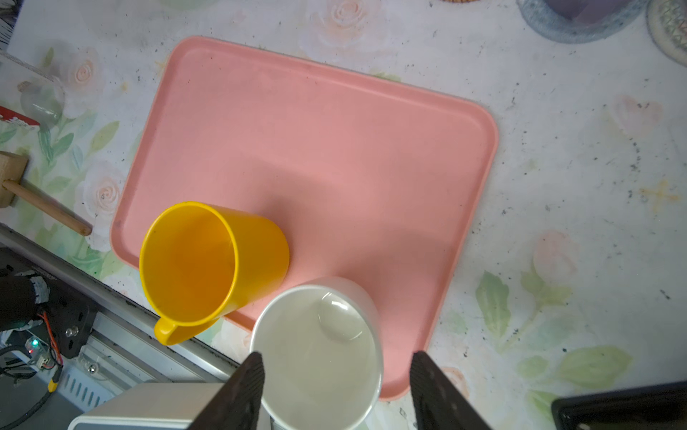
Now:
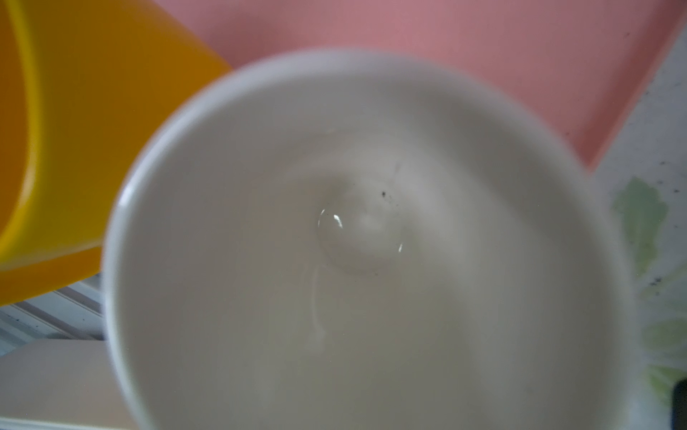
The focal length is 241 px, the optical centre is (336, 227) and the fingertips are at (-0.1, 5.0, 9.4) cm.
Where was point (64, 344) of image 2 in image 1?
[158, 385]
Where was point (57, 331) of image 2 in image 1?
[151, 378]
